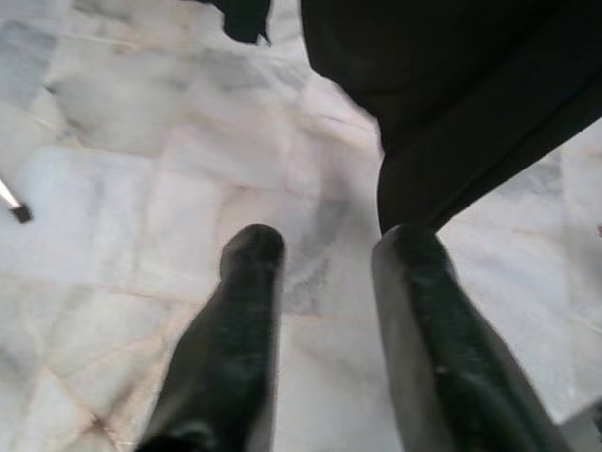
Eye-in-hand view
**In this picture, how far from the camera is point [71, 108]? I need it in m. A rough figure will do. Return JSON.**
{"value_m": 0.83}

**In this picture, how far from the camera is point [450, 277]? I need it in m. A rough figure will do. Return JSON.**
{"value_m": 0.08}

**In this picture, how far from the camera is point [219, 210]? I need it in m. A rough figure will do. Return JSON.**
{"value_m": 0.76}

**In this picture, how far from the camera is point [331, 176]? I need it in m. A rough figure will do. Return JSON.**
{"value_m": 0.80}

